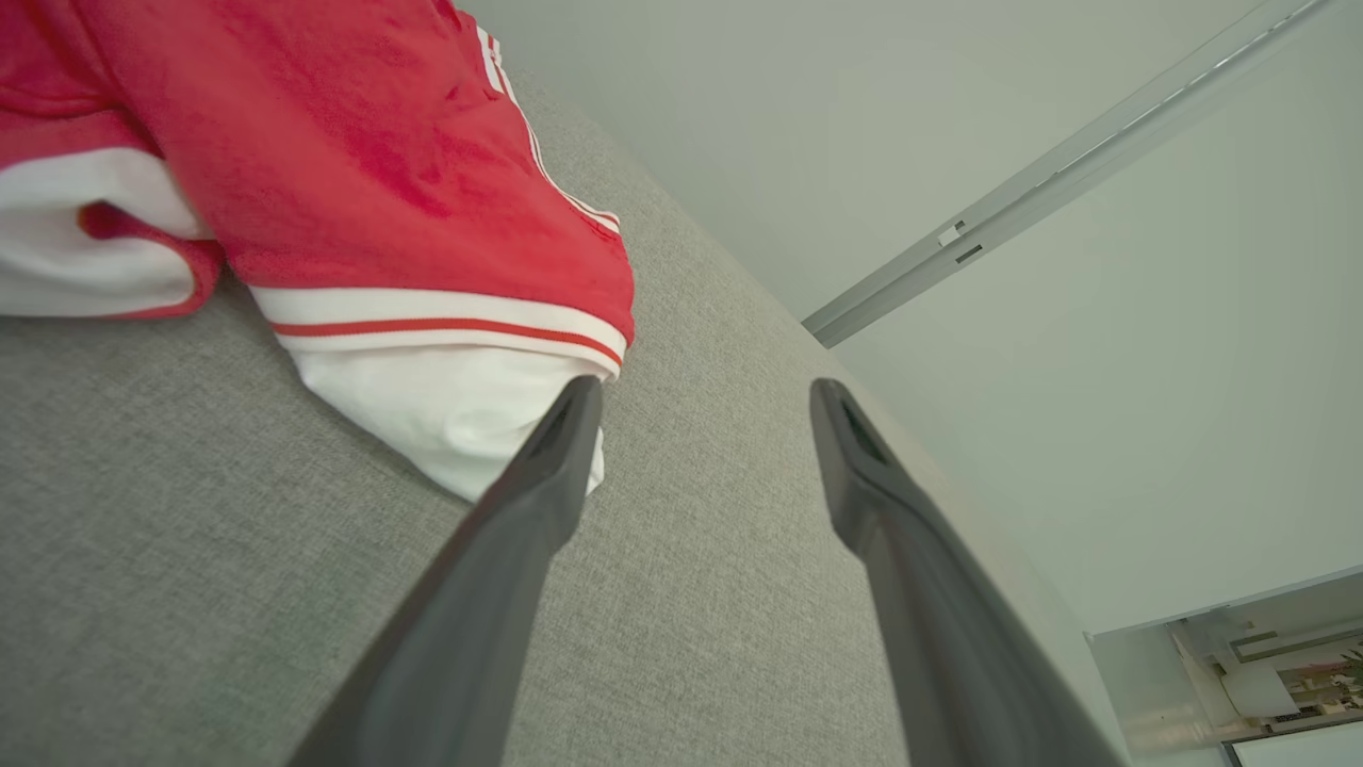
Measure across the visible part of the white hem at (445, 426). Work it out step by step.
Actual span ≈ 4.3 cm
Edges: (444, 488), (448, 348)
Span in the image = √((448 - 444)² + (488 - 348)²) = 140 px
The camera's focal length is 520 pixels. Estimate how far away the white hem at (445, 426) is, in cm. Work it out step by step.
Depth = focal length · actual span / span in the image = 520 · 4.3 / 140 = 16.0 cm
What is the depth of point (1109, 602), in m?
1.053
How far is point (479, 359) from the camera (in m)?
0.163
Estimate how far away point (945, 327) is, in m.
0.766
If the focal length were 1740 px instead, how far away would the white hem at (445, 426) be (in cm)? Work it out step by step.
Depth = focal length · actual span / span in the image = 1740 · 4.3 / 140 = 53.4 cm
